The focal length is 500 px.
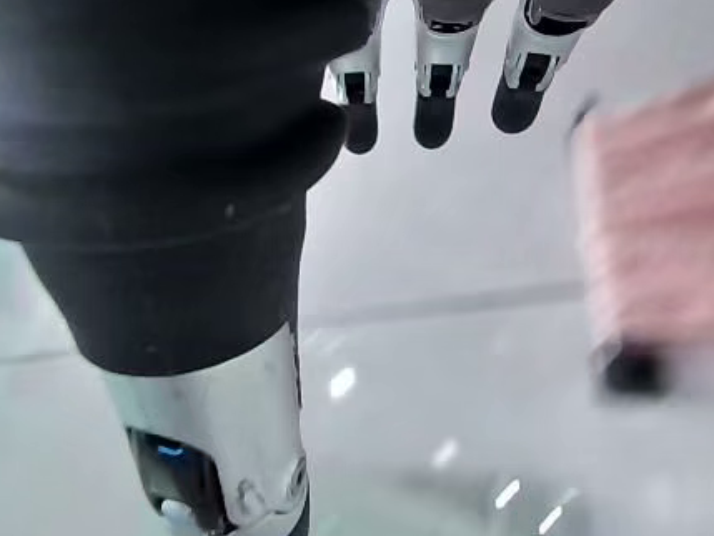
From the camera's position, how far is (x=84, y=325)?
0.079 metres

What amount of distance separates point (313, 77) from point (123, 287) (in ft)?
0.121

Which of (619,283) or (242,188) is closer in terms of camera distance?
(242,188)

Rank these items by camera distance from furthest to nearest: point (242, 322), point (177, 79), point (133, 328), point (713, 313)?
point (713, 313) > point (242, 322) > point (133, 328) > point (177, 79)

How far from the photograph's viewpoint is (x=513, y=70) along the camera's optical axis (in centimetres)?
15.7

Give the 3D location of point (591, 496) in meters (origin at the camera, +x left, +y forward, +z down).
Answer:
(-0.200, 0.441, 0.194)

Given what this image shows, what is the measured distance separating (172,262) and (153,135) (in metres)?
0.015

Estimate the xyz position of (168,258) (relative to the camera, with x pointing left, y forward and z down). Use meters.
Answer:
(0.023, 0.061, -0.001)

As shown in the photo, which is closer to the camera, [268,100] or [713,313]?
[268,100]

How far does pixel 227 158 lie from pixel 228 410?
0.149 ft

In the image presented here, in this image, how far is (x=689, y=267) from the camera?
1.485 feet

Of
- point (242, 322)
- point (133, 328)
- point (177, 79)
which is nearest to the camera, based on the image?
point (177, 79)

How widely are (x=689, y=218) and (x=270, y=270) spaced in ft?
1.684

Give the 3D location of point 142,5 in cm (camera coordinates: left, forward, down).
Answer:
(2.1, 4.9, -2.6)

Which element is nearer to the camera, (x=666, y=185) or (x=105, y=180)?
(x=105, y=180)

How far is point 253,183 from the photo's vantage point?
6.2 cm

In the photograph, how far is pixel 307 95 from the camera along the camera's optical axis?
64 mm

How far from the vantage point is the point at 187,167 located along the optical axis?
0.060m

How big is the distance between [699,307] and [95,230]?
0.497 meters

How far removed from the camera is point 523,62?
152 mm

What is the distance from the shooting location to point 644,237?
0.484 meters

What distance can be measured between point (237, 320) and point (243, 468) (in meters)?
0.030

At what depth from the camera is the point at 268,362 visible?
0.280 feet
